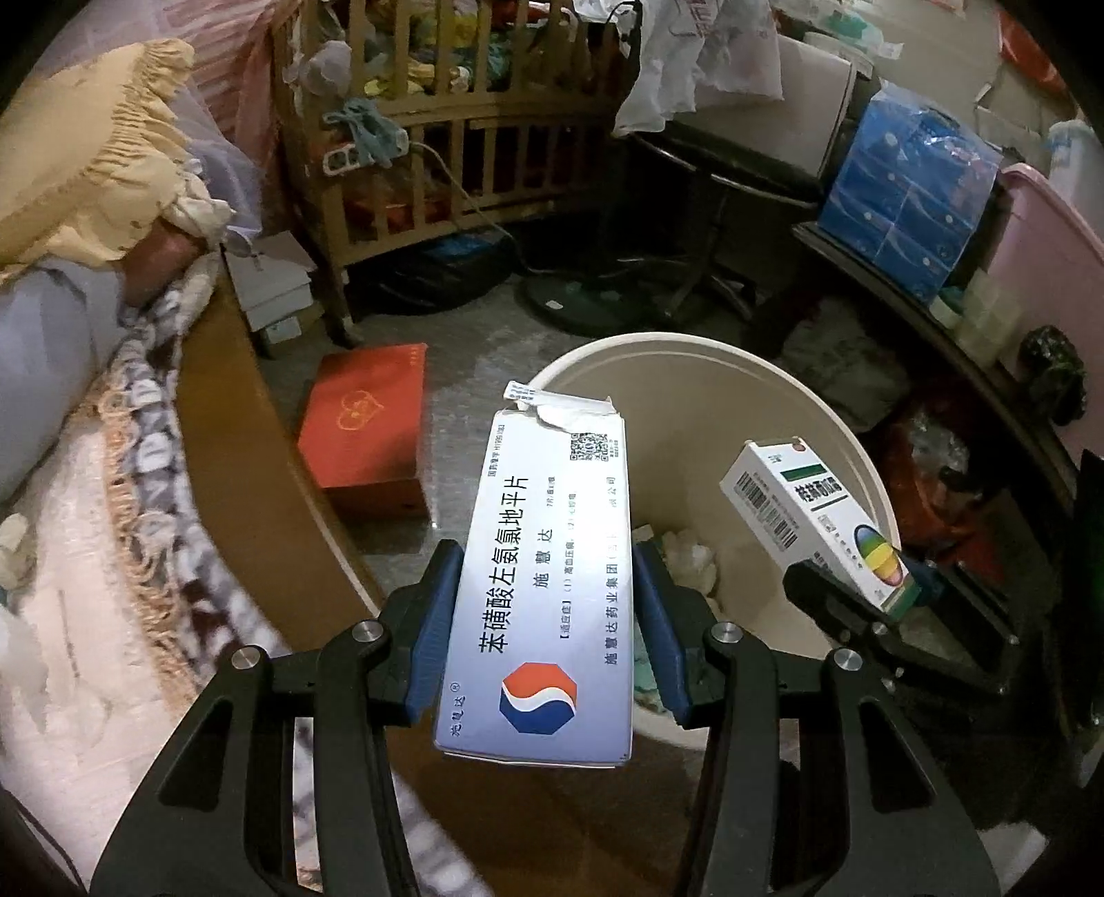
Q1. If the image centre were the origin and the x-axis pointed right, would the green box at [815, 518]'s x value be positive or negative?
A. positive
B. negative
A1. A

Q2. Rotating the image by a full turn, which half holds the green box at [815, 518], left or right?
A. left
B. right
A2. B

